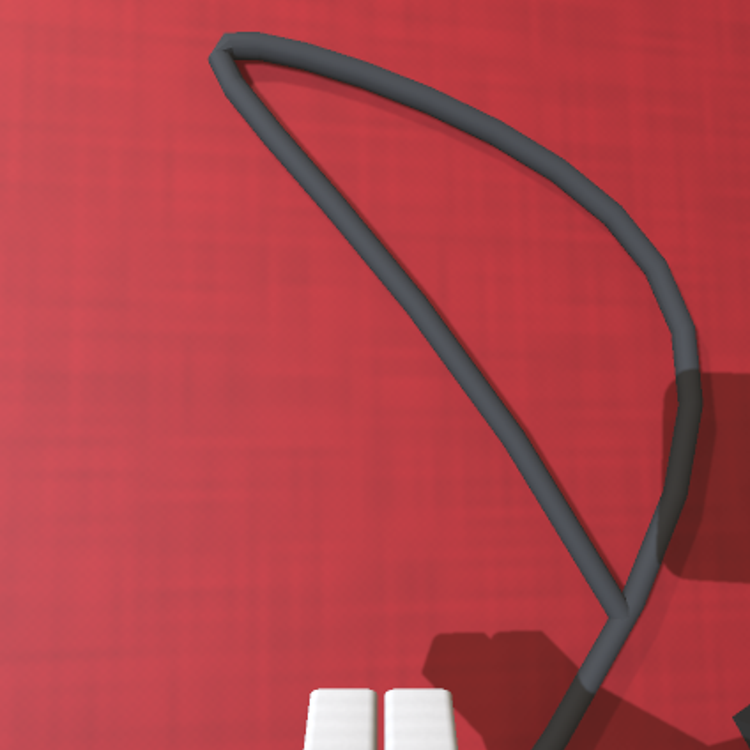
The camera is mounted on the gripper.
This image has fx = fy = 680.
How close are the fingertips to point [520, 496], distance-wise? Answer in centimetres. A rough figure will do. 6
Find the gripper displacement, left-right and up-down in the camera view, that aligns it with point [575, 52]. Answer in centimetres. A rough figure will do. right 5; up 9
Question for the scene: gripper goes 5 cm ahead in its facing direction — is point [575, 52] still beyond it? Reply YES or NO. YES
